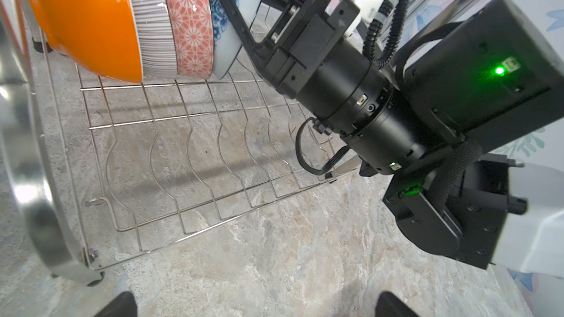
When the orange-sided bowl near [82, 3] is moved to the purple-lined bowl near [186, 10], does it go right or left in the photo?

Right

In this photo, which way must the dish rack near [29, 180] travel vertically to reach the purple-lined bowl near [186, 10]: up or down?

Up

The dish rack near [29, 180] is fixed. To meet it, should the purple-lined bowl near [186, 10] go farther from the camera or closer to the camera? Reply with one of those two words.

Closer

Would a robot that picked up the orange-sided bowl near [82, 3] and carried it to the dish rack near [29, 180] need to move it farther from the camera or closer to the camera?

Closer

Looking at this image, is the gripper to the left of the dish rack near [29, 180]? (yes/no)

No

